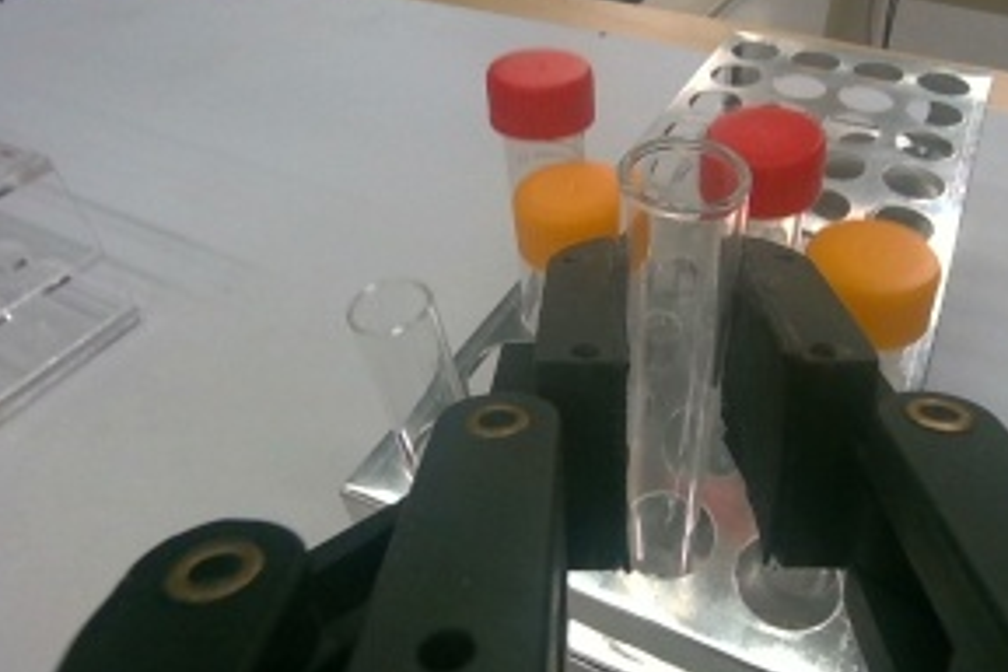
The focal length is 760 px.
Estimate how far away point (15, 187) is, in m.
0.236
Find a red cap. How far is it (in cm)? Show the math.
Location: (540, 78)
Opposite edges: (488, 94), (593, 94)
Span in pixels = 593 − 488 = 105 px
Real span ≈ 2.0 cm
Depth = focal length × real span ÷ span in pixels = 760 × 2.0 ÷ 105 = 14.5 cm
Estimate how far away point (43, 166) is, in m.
0.241
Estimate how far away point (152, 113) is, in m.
0.406
